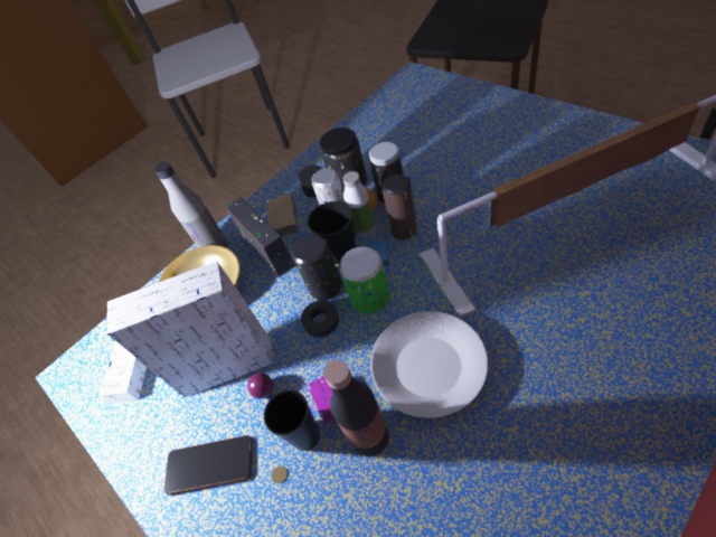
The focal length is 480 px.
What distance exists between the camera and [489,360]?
0.769 meters

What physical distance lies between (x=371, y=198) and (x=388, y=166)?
79 mm

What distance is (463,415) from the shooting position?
0.724m

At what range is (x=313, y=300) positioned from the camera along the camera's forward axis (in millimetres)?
910

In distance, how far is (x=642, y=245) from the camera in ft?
2.773

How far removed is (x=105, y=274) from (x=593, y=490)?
197.1 centimetres

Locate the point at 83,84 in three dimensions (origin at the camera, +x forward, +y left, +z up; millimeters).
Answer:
(2343, 1352, 906)

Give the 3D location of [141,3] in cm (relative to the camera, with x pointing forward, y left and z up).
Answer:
(201.4, 91.6, 111.9)

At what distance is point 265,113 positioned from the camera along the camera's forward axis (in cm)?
253.3

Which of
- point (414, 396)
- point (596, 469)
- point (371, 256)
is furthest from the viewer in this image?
point (371, 256)

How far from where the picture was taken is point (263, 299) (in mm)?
935

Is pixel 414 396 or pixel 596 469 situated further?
pixel 414 396

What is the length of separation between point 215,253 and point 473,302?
0.532 meters

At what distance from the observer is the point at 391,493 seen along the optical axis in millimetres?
677

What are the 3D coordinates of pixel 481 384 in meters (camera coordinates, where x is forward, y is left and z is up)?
(0.725, -0.188, -0.176)

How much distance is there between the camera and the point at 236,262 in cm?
95.7

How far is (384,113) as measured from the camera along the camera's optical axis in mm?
1231

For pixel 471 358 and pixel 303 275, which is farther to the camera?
pixel 303 275

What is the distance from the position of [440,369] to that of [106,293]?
1650mm

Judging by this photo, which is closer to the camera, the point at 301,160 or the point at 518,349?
the point at 518,349

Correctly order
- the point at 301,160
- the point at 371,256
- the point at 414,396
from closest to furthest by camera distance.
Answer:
the point at 414,396, the point at 371,256, the point at 301,160

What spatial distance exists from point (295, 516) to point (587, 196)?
2.552 ft

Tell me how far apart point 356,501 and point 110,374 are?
49.2 centimetres
